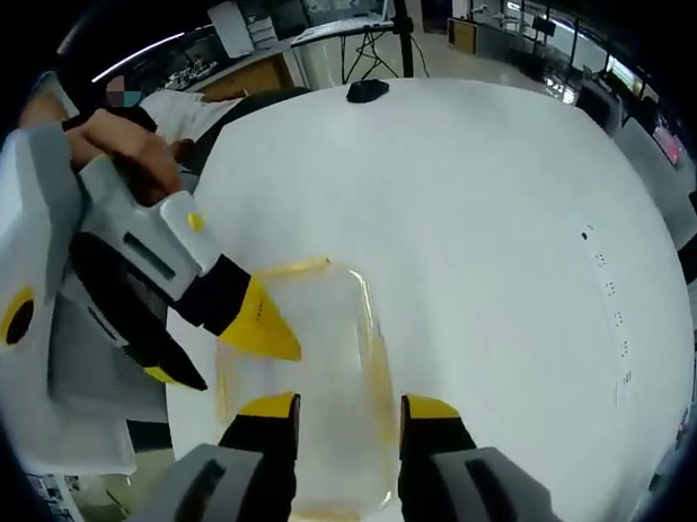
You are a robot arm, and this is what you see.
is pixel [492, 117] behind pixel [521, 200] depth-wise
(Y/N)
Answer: Y.
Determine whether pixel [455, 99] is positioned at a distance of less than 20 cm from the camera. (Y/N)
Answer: N.
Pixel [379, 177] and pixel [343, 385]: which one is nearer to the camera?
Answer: Pixel [343, 385].
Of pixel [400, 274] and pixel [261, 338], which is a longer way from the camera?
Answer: Pixel [400, 274].
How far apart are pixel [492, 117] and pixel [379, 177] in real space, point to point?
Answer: Approx. 29.3 cm.
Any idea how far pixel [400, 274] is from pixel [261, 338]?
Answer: Approx. 15.9 cm.
